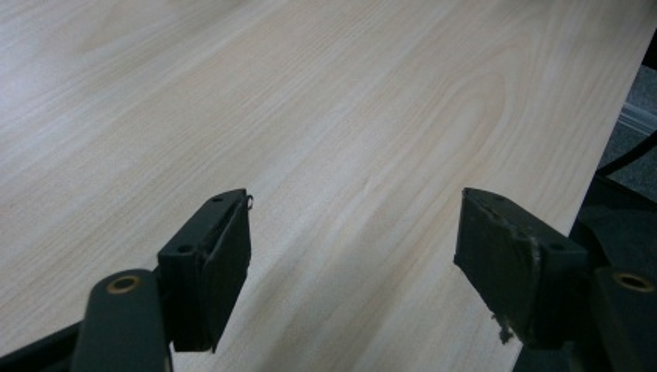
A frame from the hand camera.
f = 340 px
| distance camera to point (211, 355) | 11 cm. |
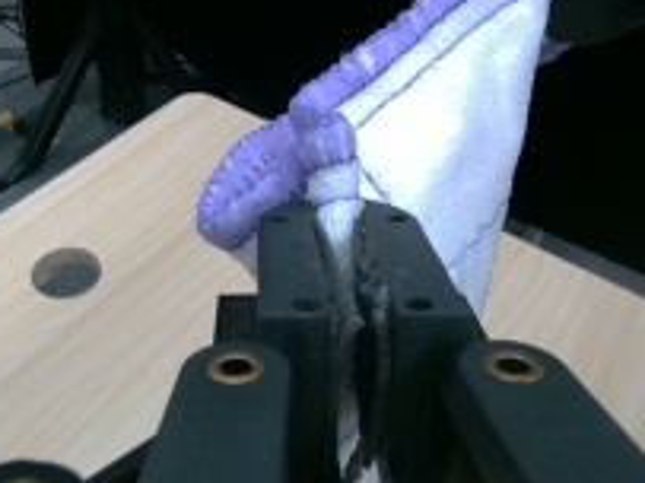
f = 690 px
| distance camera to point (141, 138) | 61 cm. |
